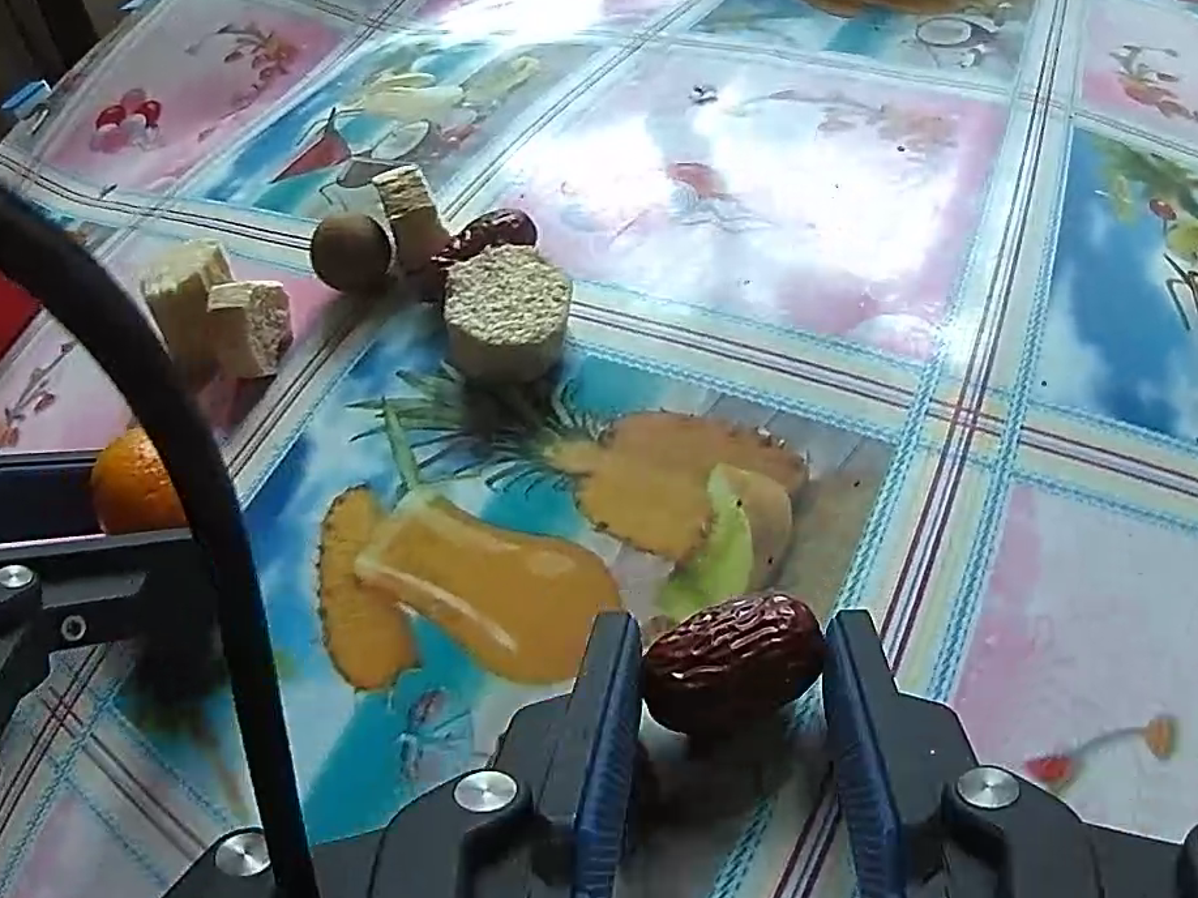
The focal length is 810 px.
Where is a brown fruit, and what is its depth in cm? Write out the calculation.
Pixel: (728, 665)
Edge pixels: (707, 609), (755, 719)
Span in the image = sqrt((755 - 707)**2 + (719 - 609)**2) = 120 px
Actual span ~ 1.8 cm
Distance = focal length * actual span / span in the image = 810 * 1.8 / 120 = 12.2 cm
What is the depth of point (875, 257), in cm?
19.5
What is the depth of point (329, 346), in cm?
19.1
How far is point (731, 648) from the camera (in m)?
0.115
